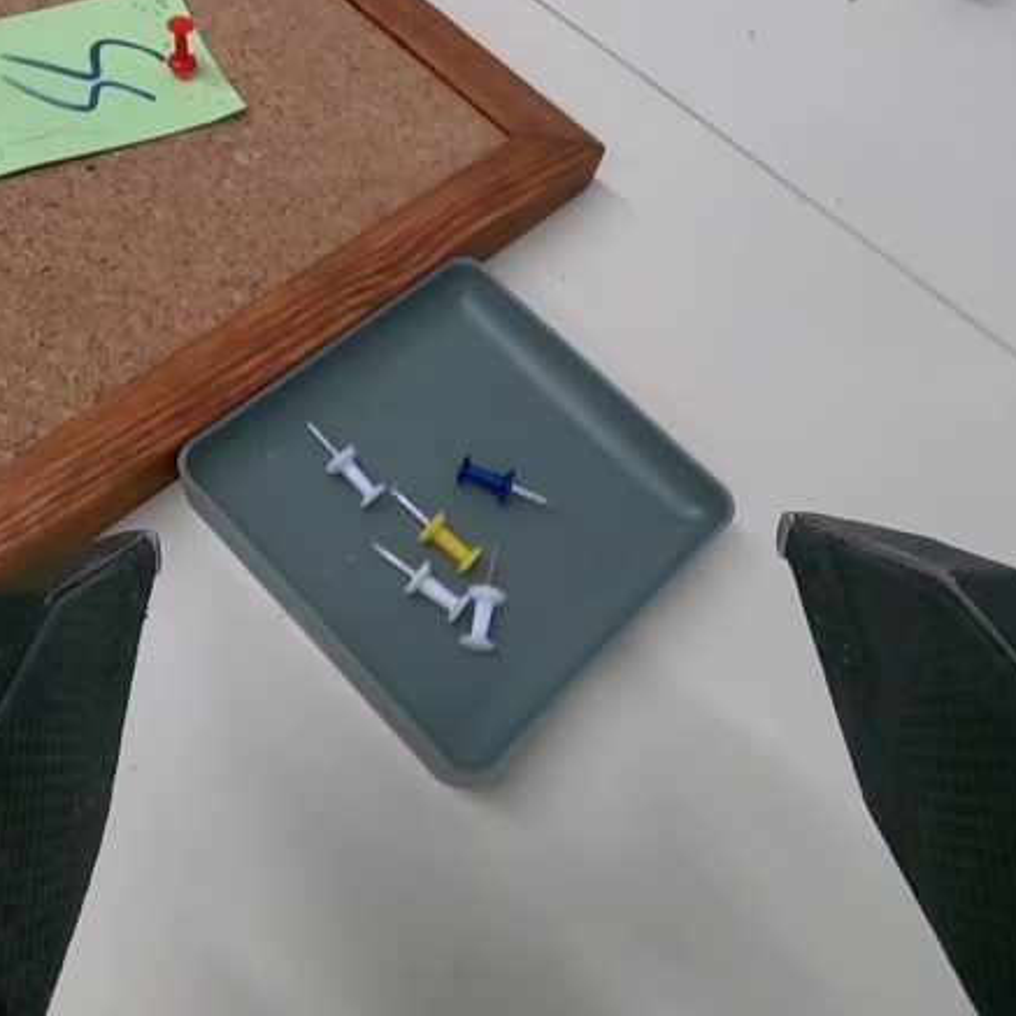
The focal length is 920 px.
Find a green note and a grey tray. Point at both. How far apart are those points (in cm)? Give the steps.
Green note: pixel (59, 82), depth ≈ 22.8 cm
Grey tray: pixel (587, 435), depth ≈ 21.7 cm
Offset across the image ≈ 15.7 cm
Depth offset = 22.8 − 21.7 = 1.1 cm
Straight-line distance = √(offset across the image² + depth offset²) = √(15.7² + 1.1²) = 15.7 cm
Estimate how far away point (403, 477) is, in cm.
20.4
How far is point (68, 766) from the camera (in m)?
0.075
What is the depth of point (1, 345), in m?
0.193
